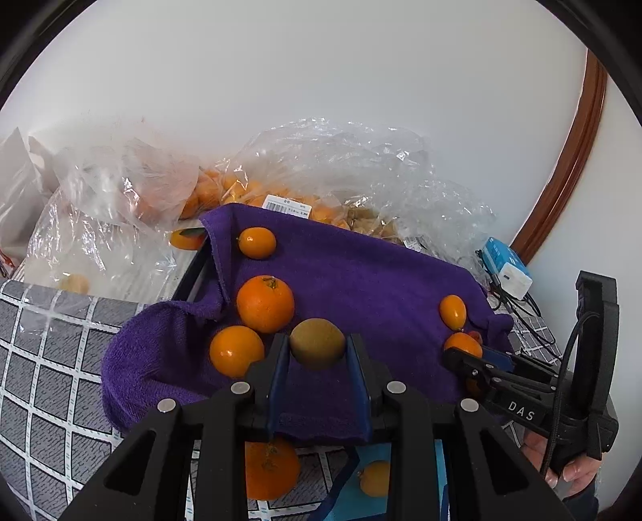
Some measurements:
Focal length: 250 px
depth at the purple towel located at <362, 273>:
27.3cm
the brownish kiwi located at <317, 344> distance to camera:
11.2cm
pixel <110, 330> to the purple towel located at <362, 273> straight line:
24.9cm
farther object (pixel <140, 292> | pixel <184, 139>):
pixel <184, 139>
pixel <246, 273> vs pixel <312, 481> nearer:
pixel <312, 481>
pixel <254, 317> or pixel <456, 211> farther away:
pixel <456, 211>
pixel <110, 330> depth value:
12.8cm
